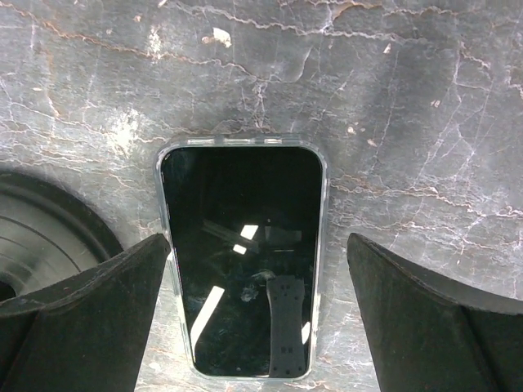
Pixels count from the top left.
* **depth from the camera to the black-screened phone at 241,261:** 16.2 cm.
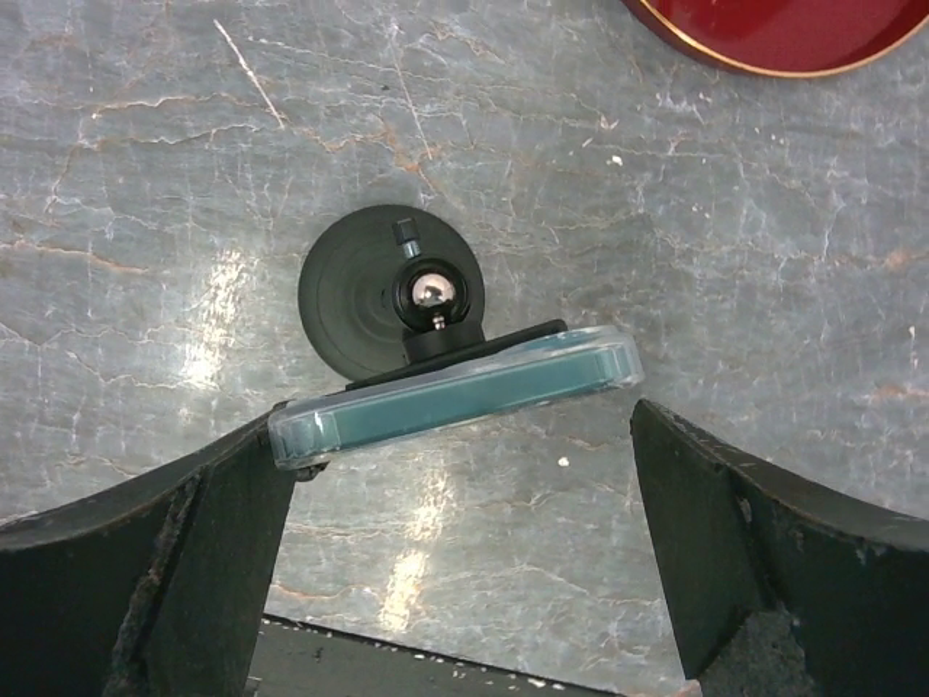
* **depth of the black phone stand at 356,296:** 33.8 cm.
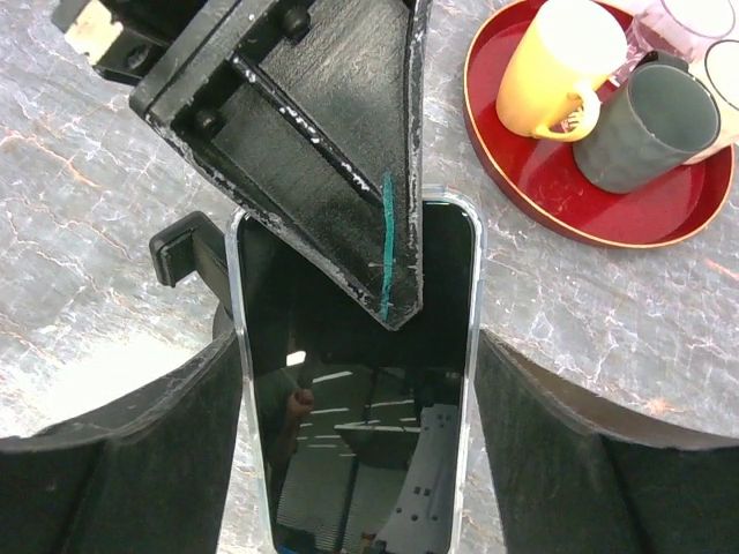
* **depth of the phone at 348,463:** 16.5 cm.
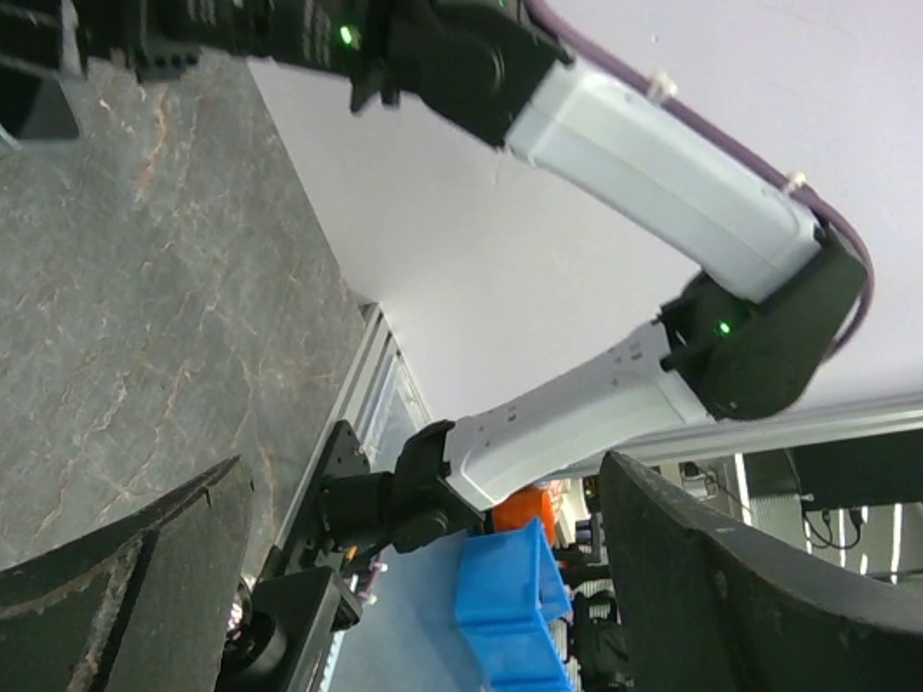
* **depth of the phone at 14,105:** 36.0 cm.
